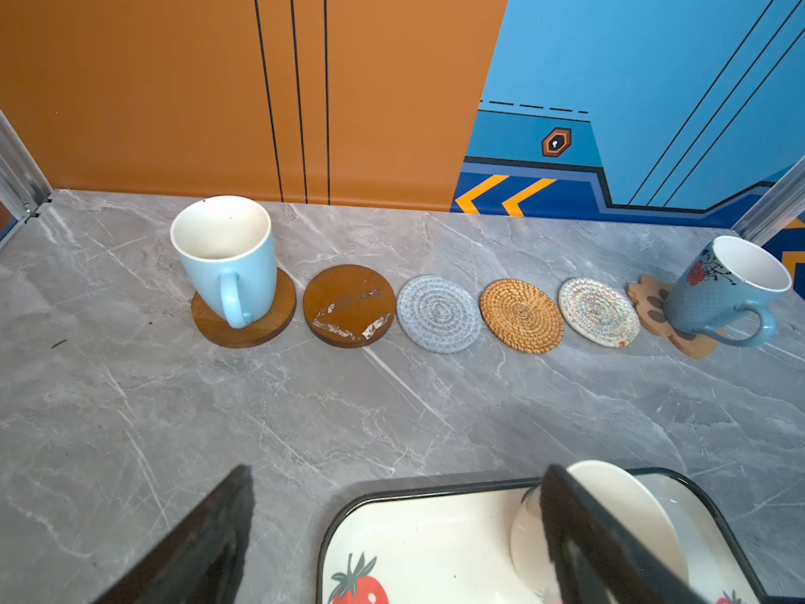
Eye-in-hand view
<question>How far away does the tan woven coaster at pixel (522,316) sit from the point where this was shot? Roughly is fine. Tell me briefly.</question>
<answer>It's roughly 438 millimeters from the lens.</answer>
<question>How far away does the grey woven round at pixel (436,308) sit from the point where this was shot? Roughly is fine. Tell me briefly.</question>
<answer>It's roughly 427 millimeters from the lens.</answer>
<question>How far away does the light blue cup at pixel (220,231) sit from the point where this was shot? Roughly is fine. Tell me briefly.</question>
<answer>It's roughly 345 millimeters from the lens.</answer>
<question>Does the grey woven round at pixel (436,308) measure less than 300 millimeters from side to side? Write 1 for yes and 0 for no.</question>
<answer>1</answer>
